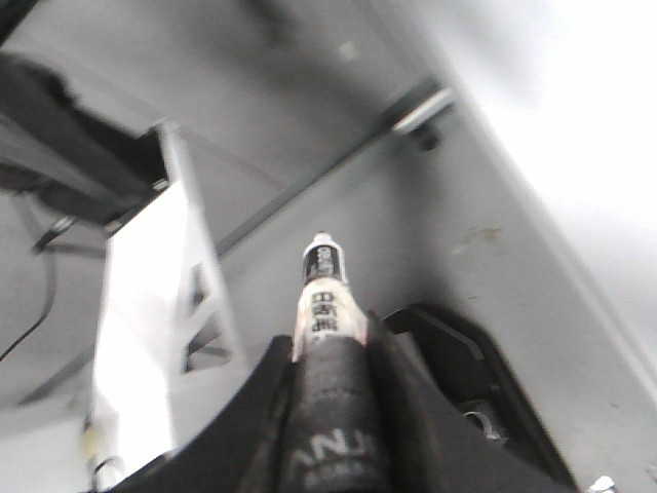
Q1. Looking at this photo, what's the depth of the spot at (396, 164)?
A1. Roughly 48.2 inches from the viewpoint.

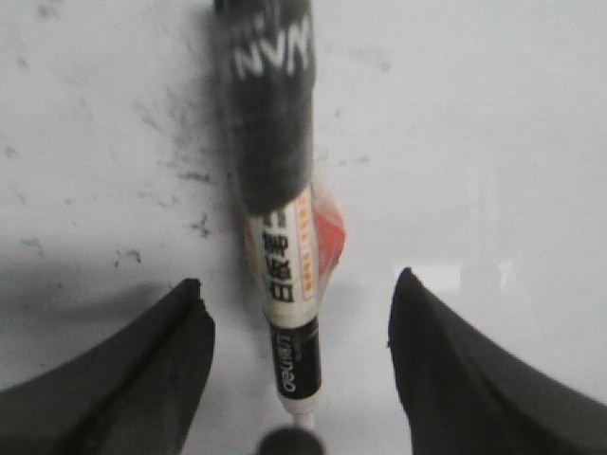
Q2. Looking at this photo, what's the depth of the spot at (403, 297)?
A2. Roughly 4.5 inches from the viewpoint.

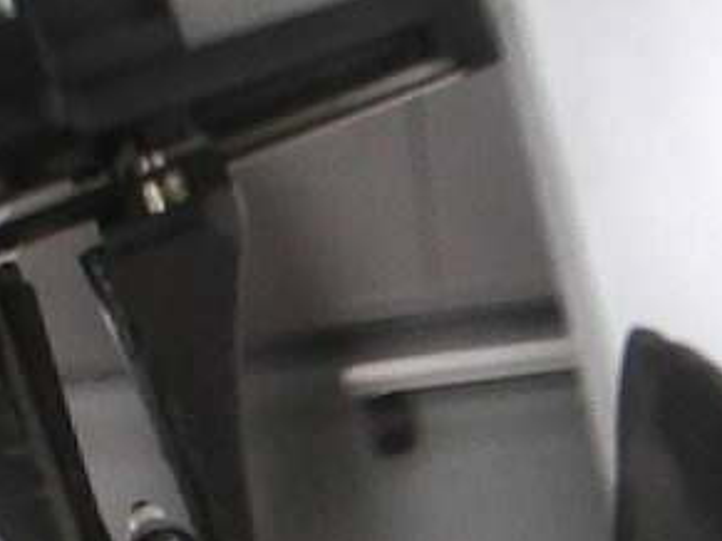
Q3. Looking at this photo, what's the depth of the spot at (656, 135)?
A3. Roughly 21.4 inches from the viewpoint.

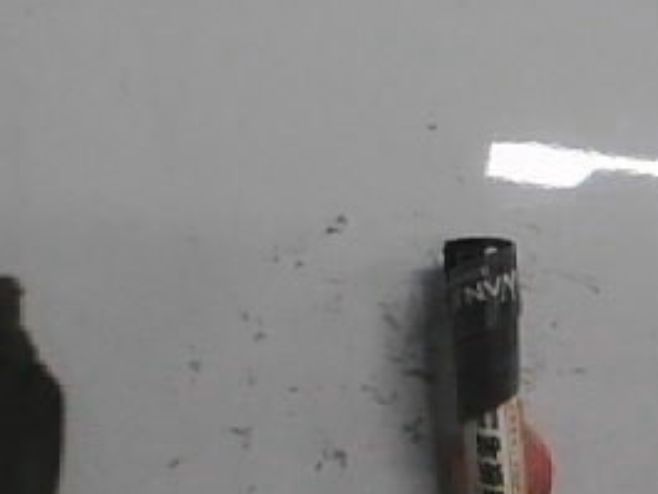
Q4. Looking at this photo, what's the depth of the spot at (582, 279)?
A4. Roughly 14.9 inches from the viewpoint.

